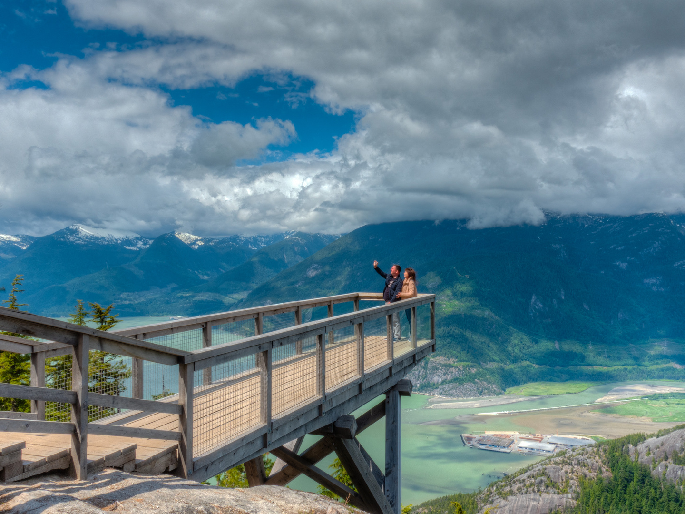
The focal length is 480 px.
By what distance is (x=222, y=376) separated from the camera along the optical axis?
22.4 feet

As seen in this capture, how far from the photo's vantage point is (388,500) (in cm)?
927

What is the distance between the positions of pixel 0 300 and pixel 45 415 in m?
22.9

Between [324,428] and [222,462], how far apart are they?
2.69 metres

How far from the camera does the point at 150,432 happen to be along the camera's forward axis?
4406 millimetres

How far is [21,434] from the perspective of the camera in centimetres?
459

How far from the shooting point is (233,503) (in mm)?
4075

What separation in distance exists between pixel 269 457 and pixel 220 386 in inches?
957

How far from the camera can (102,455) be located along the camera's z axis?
4.15 meters

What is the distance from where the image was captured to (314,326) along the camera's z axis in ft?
19.7

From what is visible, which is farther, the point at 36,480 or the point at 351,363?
the point at 351,363

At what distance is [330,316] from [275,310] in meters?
1.71

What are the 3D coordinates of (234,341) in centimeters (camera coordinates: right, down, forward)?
(-113, 90, 509)

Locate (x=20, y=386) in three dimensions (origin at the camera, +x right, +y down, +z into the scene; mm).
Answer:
(-2177, 880, 3306)

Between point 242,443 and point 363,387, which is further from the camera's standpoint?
point 363,387

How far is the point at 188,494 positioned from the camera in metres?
3.88

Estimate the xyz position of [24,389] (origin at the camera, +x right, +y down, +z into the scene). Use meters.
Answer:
(-2.18, 0.92, 3.37)

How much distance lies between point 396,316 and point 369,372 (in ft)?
6.31

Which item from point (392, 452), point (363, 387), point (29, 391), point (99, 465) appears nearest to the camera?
point (29, 391)

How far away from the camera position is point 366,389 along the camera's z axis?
27.0 feet

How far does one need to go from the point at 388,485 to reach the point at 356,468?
1.52 meters

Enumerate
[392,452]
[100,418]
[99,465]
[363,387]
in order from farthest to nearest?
[392,452] → [363,387] → [100,418] → [99,465]
